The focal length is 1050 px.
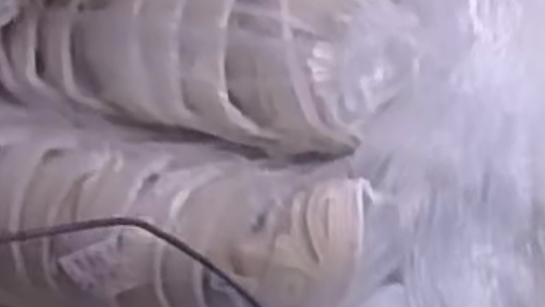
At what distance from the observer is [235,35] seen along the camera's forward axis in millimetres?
731

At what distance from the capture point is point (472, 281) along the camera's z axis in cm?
71.7

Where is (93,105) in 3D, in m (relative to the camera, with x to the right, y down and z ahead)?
(-0.136, -0.036, 0.802)

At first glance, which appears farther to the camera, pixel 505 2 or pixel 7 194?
pixel 7 194

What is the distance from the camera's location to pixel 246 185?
707 mm

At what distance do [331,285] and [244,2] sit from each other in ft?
0.674

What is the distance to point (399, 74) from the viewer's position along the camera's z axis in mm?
707

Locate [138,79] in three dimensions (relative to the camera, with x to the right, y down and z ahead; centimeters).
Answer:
(-9.8, -5.4, 77.6)

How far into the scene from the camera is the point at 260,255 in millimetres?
688

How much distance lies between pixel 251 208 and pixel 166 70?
0.128 metres

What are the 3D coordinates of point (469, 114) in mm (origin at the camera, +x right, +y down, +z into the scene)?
(131, -26, 695)

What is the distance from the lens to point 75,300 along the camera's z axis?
770 millimetres

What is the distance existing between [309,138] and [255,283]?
0.111 meters

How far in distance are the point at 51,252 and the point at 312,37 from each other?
23.2 cm

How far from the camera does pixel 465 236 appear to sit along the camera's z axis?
72.3 centimetres

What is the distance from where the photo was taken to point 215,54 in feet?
2.388

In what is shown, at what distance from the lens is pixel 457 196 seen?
2.374ft

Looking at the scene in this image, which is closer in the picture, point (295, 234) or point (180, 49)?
point (295, 234)

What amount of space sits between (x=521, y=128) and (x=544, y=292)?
4.48 inches

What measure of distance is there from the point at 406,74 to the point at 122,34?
0.213 meters

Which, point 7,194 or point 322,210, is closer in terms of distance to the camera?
point 322,210
